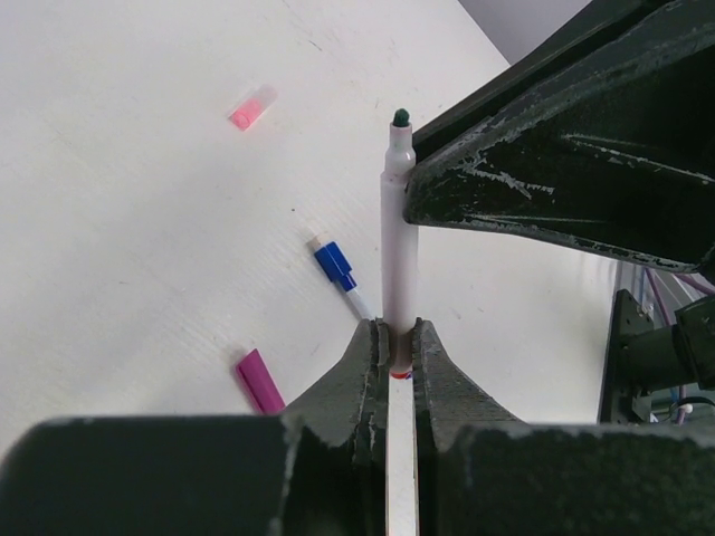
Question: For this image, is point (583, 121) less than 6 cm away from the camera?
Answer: No

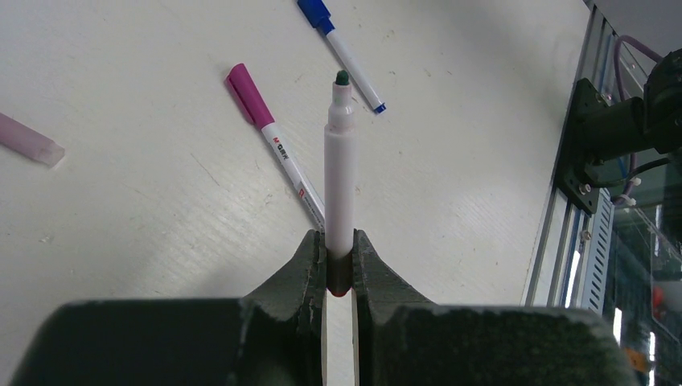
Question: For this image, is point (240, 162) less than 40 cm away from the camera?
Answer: Yes

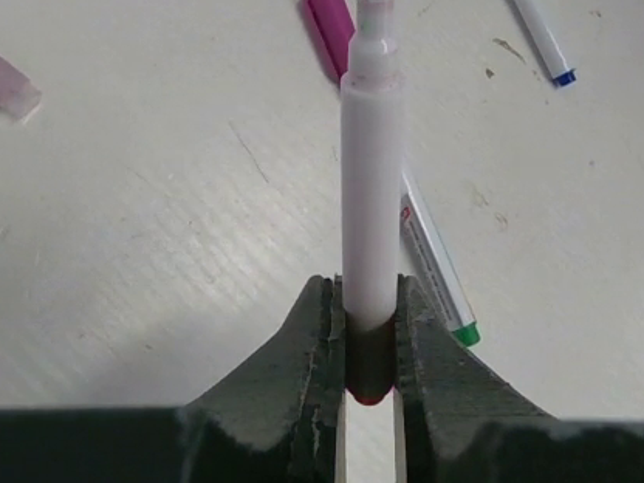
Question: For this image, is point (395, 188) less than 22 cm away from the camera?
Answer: Yes

